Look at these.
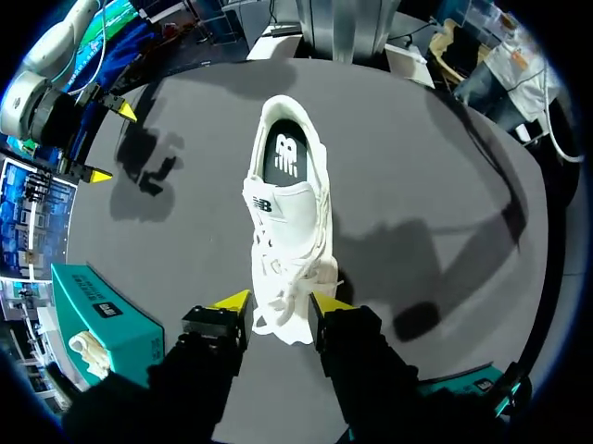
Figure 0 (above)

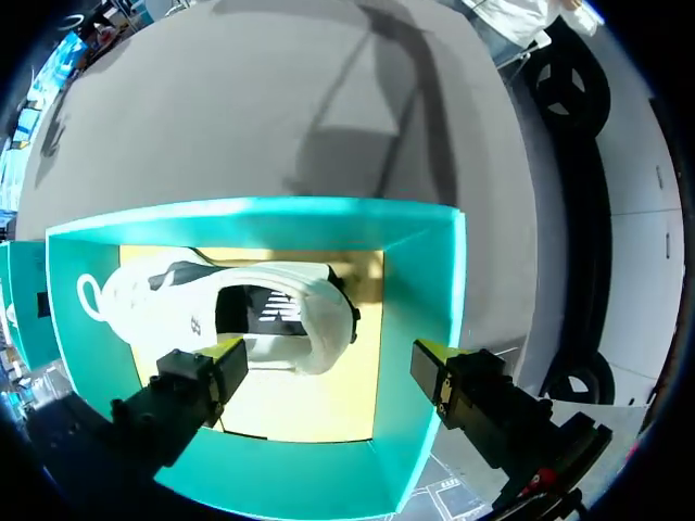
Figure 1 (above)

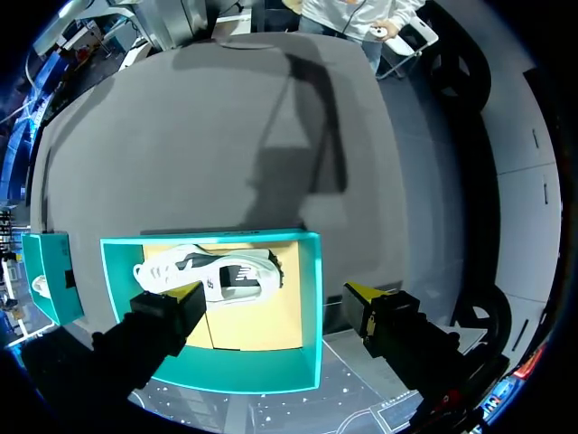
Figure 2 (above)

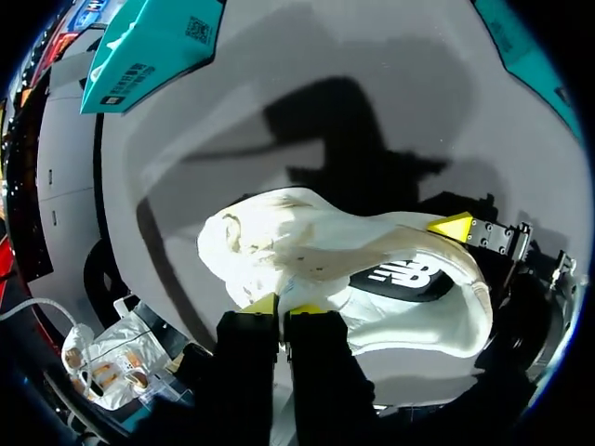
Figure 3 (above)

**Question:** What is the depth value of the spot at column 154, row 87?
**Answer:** Roughly 24.2 centimetres.

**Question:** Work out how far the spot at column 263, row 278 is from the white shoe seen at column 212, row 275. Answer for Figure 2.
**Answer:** Roughly 7.8 centimetres.

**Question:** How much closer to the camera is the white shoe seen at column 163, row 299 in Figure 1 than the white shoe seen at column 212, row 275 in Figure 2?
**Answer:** 13.0 centimetres.

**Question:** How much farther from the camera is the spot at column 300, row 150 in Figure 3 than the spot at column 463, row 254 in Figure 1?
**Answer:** 7.8 centimetres.

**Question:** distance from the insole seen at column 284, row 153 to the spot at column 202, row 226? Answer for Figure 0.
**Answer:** Roughly 17.2 centimetres.

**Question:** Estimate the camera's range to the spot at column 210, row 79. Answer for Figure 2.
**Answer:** Roughly 38.0 centimetres.

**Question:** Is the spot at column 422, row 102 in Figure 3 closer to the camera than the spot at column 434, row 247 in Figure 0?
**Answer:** Yes.

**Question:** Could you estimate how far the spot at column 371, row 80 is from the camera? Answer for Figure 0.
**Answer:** Roughly 29.8 centimetres.

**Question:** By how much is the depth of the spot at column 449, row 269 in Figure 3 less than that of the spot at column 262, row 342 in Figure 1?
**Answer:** 9.8 centimetres.

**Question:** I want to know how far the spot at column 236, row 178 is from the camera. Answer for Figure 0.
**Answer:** Roughly 29.9 centimetres.

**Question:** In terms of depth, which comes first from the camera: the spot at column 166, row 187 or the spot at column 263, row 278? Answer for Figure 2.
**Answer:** The spot at column 263, row 278.

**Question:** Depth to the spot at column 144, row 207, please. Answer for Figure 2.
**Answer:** Roughly 36.1 centimetres.

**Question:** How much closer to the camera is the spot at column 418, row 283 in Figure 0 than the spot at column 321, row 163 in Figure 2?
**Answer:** 15.8 centimetres.

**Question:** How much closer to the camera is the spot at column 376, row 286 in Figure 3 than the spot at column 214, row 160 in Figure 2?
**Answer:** 22.4 centimetres.

